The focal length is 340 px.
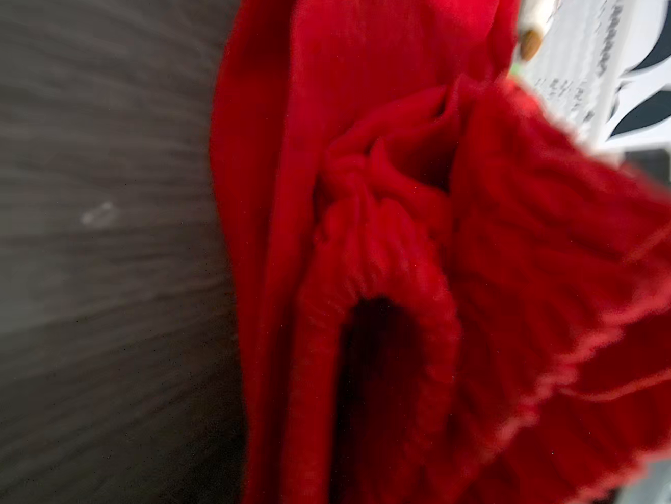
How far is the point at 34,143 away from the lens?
41 mm

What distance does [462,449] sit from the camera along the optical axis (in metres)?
0.054

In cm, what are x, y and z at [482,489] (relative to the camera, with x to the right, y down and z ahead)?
(2.6, 3.9, 5.9)

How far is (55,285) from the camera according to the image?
0.046 m

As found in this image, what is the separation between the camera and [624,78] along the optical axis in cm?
52.5

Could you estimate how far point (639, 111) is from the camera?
0.517 meters

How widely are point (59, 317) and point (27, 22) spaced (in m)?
0.032

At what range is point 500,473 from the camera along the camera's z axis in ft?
0.200

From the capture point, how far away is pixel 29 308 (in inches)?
1.74

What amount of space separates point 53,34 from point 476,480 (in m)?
0.087

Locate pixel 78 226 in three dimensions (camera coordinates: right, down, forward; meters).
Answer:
(-0.032, -0.003, 0.046)

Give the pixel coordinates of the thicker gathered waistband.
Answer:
(608, 273)

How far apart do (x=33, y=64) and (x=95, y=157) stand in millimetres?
10

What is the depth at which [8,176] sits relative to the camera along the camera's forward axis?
1.57 inches
